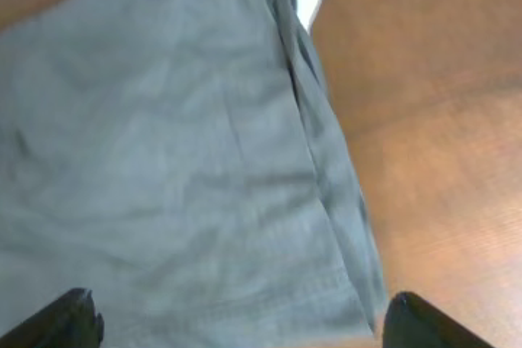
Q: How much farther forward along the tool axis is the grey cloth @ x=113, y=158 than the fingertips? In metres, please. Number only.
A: 0.242
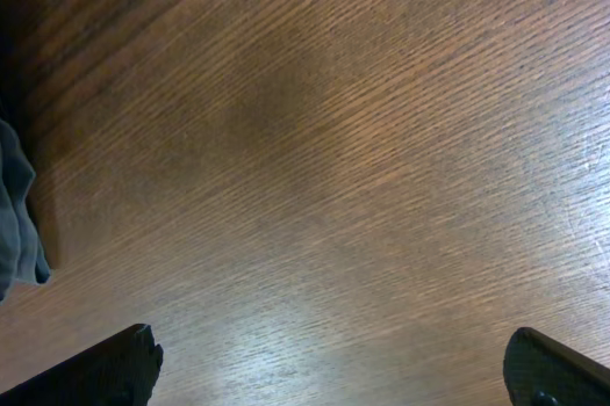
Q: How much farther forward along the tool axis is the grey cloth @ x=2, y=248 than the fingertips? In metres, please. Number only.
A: 0.115
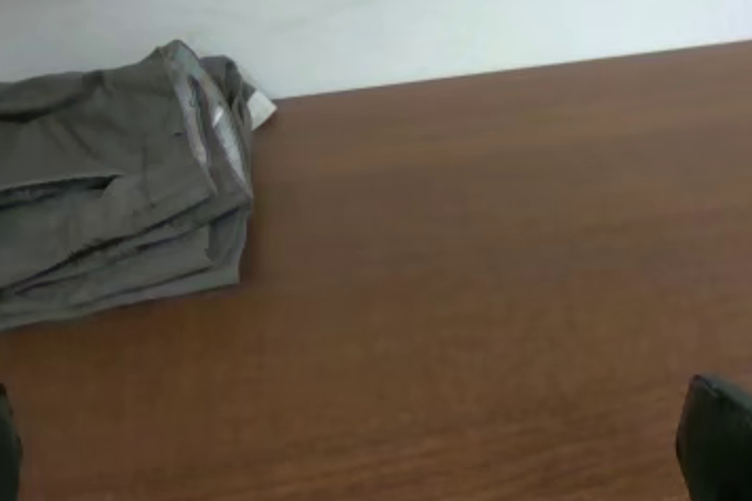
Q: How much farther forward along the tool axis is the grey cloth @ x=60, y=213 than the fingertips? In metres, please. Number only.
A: 0.291
